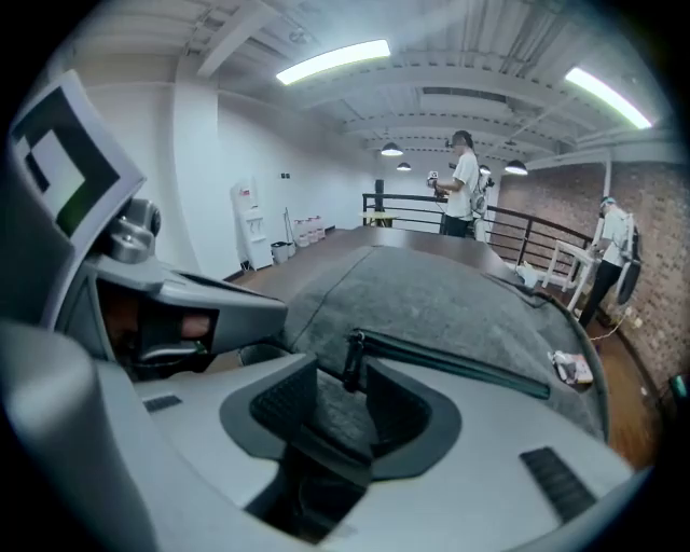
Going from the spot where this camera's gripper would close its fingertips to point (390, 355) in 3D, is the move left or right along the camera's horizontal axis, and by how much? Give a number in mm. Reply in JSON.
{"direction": "right", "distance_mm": 39}

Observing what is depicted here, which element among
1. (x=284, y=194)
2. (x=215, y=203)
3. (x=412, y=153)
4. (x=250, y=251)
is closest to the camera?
(x=215, y=203)

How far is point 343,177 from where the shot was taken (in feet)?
13.62

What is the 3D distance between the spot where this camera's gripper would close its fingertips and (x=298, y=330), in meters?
0.04

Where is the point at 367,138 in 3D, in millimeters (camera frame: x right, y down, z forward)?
(790, -4739, 4702)

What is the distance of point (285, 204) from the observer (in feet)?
9.01

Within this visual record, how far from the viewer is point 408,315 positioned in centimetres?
11.8

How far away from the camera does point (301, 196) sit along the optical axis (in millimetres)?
3053

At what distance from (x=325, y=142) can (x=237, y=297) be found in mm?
4410

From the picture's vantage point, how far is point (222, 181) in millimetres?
1574

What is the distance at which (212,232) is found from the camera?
1.62 meters

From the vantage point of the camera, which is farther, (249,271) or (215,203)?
(249,271)

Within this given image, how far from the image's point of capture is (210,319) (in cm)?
6.9

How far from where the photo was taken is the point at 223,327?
74 millimetres

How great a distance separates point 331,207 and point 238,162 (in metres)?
2.53

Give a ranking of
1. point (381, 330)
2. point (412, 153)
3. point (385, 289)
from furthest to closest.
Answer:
point (412, 153), point (385, 289), point (381, 330)

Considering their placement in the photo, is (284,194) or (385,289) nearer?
(385,289)

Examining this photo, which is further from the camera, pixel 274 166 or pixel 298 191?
pixel 298 191

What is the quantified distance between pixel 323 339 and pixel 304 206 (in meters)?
3.50

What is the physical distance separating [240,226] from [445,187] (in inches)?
99.16

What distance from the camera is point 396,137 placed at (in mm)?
4391

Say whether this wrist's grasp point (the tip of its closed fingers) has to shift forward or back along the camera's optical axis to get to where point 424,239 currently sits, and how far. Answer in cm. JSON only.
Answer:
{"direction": "forward", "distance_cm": 67.5}

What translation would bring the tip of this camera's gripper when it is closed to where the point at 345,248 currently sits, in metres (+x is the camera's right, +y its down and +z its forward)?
(0.011, -0.158, 0.574)

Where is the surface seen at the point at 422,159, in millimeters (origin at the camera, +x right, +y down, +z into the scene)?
(2667, -3935, 4585)

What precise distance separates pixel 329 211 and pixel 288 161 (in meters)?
1.65

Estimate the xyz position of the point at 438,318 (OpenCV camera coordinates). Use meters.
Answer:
(0.073, 0.036, 0.114)

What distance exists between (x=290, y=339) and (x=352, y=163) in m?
5.46
